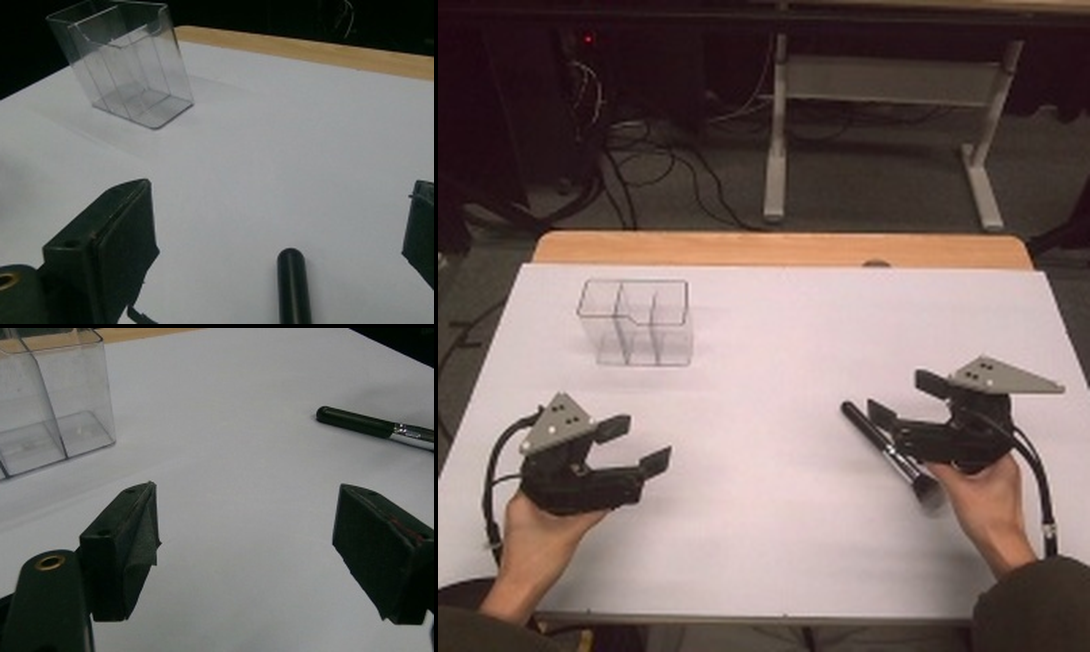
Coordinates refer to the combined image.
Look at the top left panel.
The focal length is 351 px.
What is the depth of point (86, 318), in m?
0.07
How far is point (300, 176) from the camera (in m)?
0.27
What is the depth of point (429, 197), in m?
0.09
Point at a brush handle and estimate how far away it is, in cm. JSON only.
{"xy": [296, 315], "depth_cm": 17.5}
